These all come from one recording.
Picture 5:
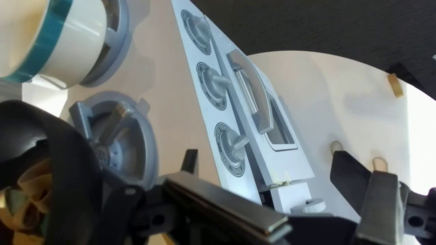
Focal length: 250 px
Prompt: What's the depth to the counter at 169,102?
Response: The counter at 169,102 appears at a camera distance of 9.5 inches.

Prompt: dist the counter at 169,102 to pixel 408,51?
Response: As the crow flies, the counter at 169,102 to pixel 408,51 is 52.0 inches.

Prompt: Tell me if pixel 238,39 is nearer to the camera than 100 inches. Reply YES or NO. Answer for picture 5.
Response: YES.

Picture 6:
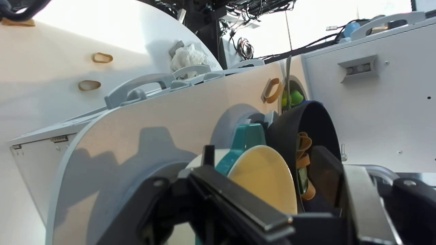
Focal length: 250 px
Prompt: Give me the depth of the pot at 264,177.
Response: As far as I can tell, the pot at 264,177 is 8.8 inches from the camera.

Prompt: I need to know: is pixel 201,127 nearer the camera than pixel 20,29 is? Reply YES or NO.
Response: YES.

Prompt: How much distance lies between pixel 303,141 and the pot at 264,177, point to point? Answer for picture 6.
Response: The 3D distance between pixel 303,141 and the pot at 264,177 comes to 4.5 inches.

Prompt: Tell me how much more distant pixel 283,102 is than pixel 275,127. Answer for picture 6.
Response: The depth of pixel 283,102 minus the depth of pixel 275,127 comes out to 7.7 inches.

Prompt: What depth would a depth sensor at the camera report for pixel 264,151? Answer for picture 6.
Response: As far as I can tell, pixel 264,151 is 8.3 inches from the camera.

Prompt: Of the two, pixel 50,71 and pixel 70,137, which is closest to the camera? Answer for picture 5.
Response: Comparing pixel 50,71 with pixel 70,137, the nearer to the camera is pixel 70,137.

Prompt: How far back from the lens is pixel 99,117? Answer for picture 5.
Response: The scene depth at pixel 99,117 is 10.8 inches.

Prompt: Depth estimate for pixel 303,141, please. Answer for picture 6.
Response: The camera sees pixel 303,141 at a depth of 12.4 inches.

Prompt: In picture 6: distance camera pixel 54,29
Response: The camera is separated from pixel 54,29 by 23.0 inches.

